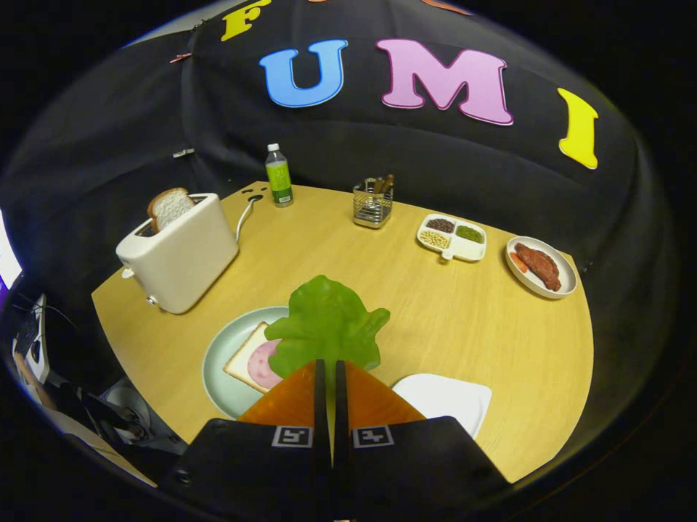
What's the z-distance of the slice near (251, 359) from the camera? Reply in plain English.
From the viewpoint of this photo, the slice near (251, 359) is 256 mm away.
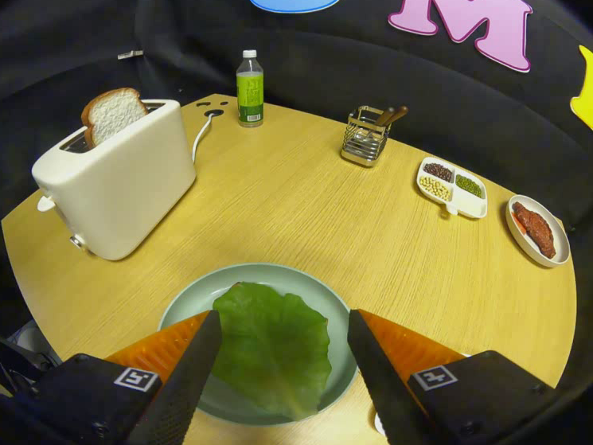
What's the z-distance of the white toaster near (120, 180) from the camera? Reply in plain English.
From the viewpoint of this photo, the white toaster near (120, 180) is 247 mm away.
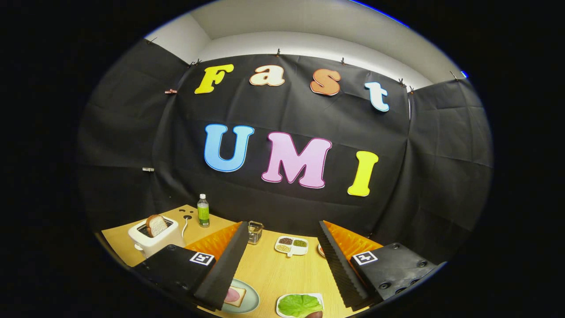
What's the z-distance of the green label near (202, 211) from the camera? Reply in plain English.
From the viewpoint of this photo, the green label near (202, 211) is 613 mm away.
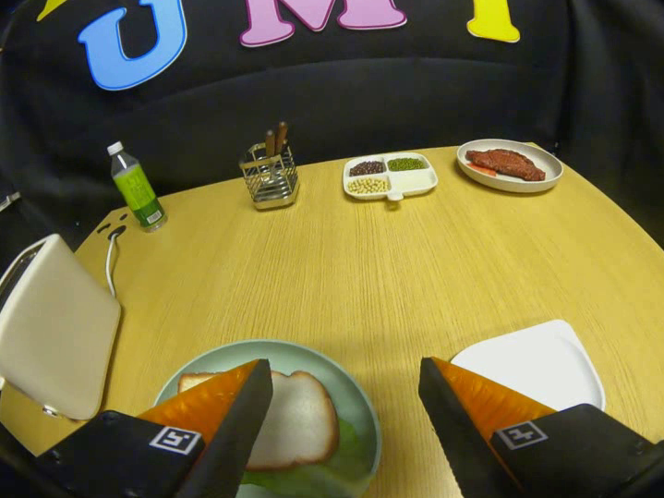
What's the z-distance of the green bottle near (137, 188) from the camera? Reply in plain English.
From the viewpoint of this photo, the green bottle near (137, 188) is 488 mm away.
